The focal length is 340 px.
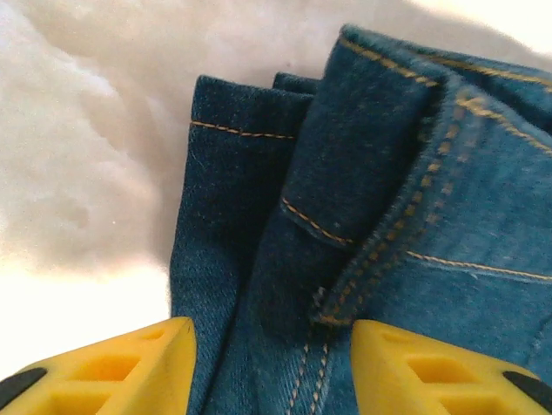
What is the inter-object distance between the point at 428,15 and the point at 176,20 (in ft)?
0.29

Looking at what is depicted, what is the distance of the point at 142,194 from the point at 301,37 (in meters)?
0.07

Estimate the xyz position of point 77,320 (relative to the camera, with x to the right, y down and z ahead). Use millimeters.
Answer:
(-64, 36, 108)

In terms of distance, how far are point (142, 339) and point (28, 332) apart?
0.06 m

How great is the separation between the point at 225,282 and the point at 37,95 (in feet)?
0.24

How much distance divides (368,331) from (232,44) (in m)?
0.09

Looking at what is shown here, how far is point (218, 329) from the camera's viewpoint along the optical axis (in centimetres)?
10.3

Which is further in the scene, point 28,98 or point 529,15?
point 529,15

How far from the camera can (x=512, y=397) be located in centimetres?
5.7

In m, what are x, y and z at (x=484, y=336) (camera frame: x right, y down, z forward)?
(0.082, 0.050, 0.134)

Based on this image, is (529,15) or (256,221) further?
(529,15)

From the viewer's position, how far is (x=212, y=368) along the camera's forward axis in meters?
0.10

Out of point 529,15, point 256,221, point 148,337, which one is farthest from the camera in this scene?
point 529,15

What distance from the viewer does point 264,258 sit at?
9.2cm

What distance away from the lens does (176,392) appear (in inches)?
3.04

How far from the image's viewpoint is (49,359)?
0.07 meters

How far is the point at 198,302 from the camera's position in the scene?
0.10 metres

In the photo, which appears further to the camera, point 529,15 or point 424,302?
point 529,15

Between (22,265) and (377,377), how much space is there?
0.334 ft

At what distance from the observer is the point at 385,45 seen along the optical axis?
0.229 feet

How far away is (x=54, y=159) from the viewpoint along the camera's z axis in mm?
95

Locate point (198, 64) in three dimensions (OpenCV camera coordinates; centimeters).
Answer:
(-2.3, -4.3, 10.2)

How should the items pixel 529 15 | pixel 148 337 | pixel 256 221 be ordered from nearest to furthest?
1. pixel 148 337
2. pixel 256 221
3. pixel 529 15
